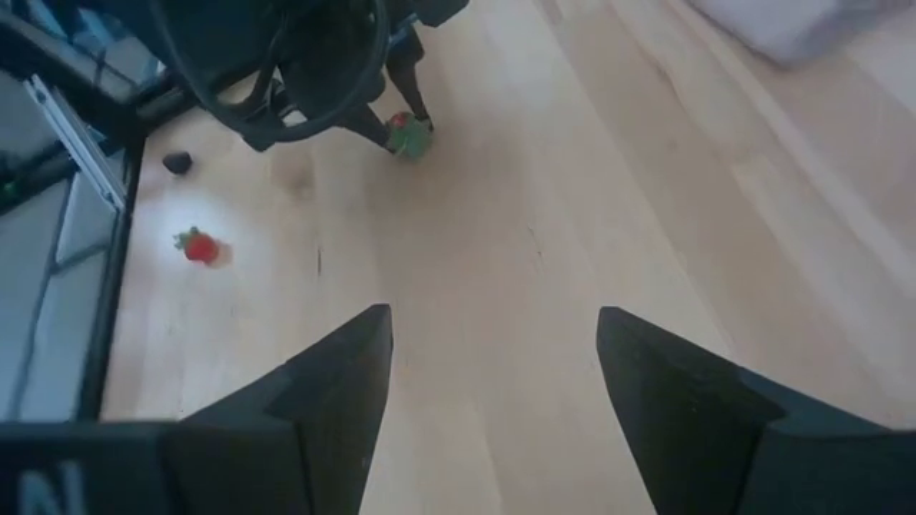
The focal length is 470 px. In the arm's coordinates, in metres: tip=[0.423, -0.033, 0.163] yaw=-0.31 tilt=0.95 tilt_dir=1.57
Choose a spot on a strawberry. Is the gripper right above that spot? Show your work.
Strawberry: at (195, 242)
Going straight down, the gripper lands at: (600, 439)
Gap right in the picture ≈ -0.322 m
Gap up in the picture ≈ 0.180 m
Picture right, in the arm's axes = (cos(yaw), sin(yaw)) = (cos(-0.31), sin(-0.31)) = (0.952, -0.305)
Picture up, in the arm's axes = (-sin(yaw), cos(yaw)) = (0.305, 0.952)
Move = gap right * picture right + gap up * picture up = -0.322 * (0.952, -0.305) + 0.180 * (0.305, 0.952) = (-0.252, 0.270) m
Target = tip + move = (0.423, -0.033) + (-0.252, 0.270) = (0.171, 0.237) m
Length of the move = sqrt((-0.252)^2 + 0.270^2) = 0.369 m
Lined up (within 0.02 m)? 0.369 >= 0.02, so no
